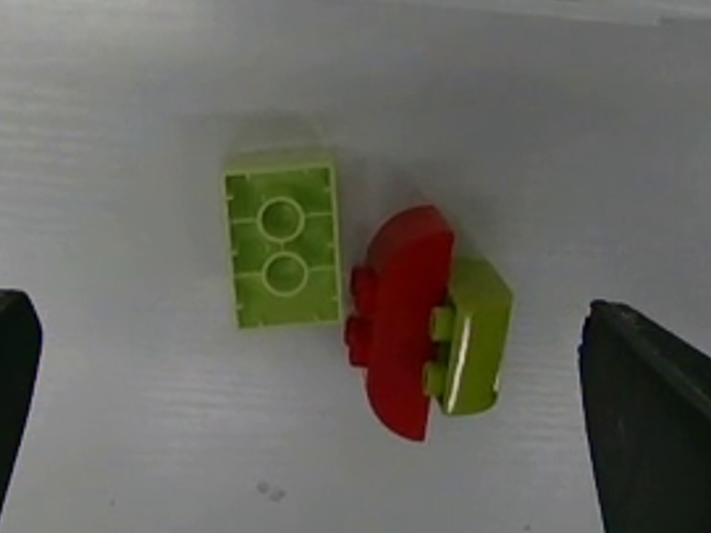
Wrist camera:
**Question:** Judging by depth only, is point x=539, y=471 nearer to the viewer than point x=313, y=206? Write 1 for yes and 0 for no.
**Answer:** 0

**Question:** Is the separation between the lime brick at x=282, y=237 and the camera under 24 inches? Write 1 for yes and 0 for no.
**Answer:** 1

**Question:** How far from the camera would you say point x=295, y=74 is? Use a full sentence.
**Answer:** The z-distance from the camera to point x=295, y=74 is 11.7 inches.

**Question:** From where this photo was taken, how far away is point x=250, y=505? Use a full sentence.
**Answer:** Point x=250, y=505 has a depth from the camera of 13.2 inches.

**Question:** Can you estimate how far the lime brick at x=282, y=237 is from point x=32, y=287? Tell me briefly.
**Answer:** Straight-line distance, point x=32, y=287 to the lime brick at x=282, y=237: 3.1 inches.

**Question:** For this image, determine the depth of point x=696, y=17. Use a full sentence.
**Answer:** The range from the camera to point x=696, y=17 is 11.8 inches.

